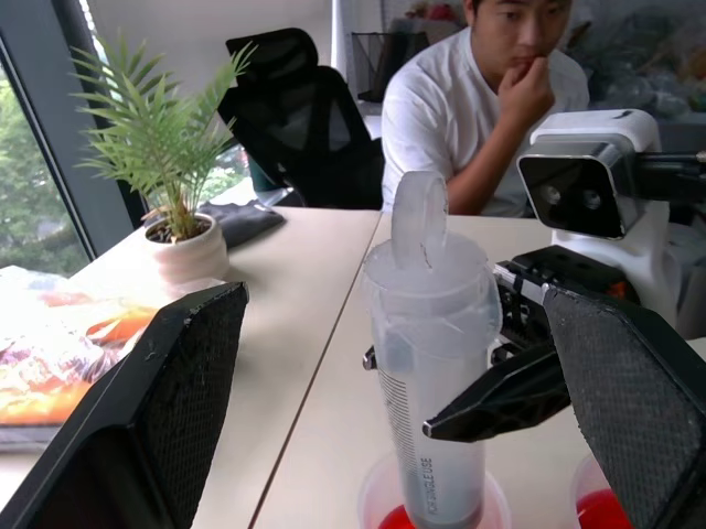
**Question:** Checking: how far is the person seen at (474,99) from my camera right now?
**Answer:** 84.3 cm

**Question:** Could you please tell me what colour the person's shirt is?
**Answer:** The person's shirt is white.

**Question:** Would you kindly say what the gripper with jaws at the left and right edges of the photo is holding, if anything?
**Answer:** Its jaws are open and it does not appear to be holding anything.

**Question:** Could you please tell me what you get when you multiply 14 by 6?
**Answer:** Multiplying 14 by 6 gives 84.

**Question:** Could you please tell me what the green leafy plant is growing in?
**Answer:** A pale, round pot.

